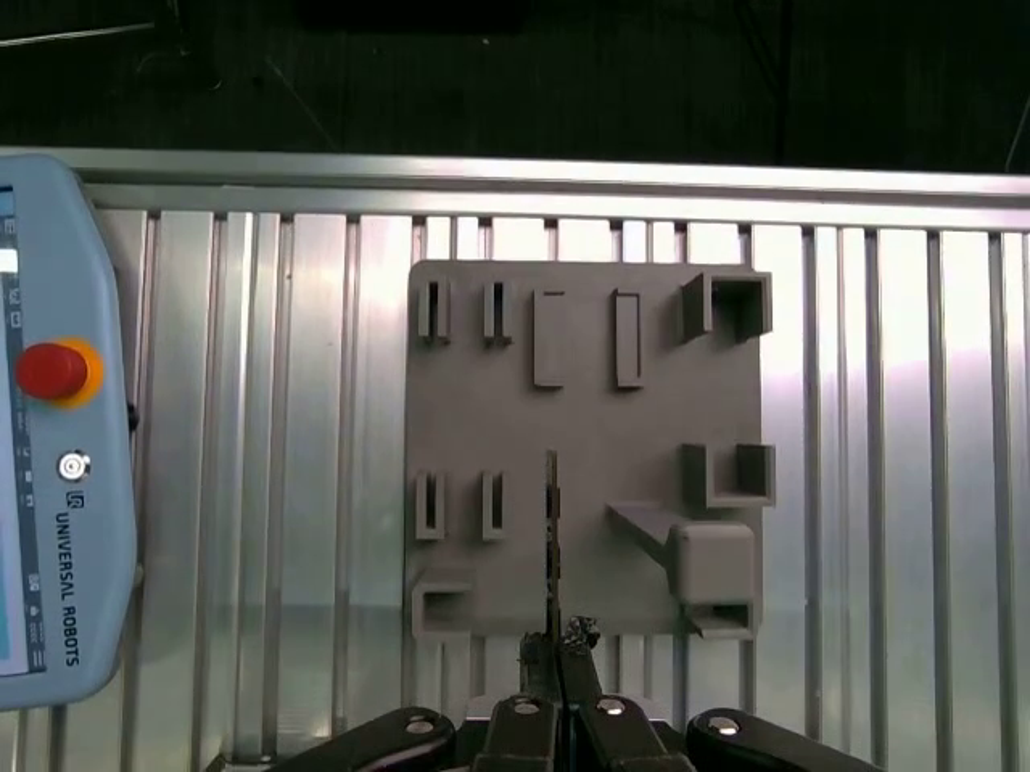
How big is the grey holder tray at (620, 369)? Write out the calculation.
True size ≈ 20.1 cm
Opposite edges: (407, 451), (771, 451)
Size in pixels = 771 - 407 = 364 px
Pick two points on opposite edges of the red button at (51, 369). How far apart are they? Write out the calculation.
True size ≈ 2.8 cm
Opposite edges: (51, 343), (51, 399)
Size in pixels = 399 - 343 = 56 px
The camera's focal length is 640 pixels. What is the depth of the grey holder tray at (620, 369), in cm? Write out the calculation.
Distance from the camera = focal length * true size / size in pixels = 640 * 20.1 / 364 = 35.3 cm
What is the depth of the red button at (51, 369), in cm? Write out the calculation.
Distance from the camera = focal length * true size / size in pixels = 640 * 2.8 / 56 = 32.0 cm
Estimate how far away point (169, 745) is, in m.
0.361
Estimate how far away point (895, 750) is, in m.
0.373
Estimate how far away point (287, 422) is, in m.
0.371
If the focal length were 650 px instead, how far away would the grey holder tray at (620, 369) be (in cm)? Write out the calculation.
Distance from the camera = focal length * true size / size in pixels = 650 * 20.1 / 364 = 35.9 cm
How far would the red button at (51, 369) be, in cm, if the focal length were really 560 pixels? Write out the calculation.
Distance from the camera = focal length * true size / size in pixels = 560 * 2.8 / 56 = 28.0 cm
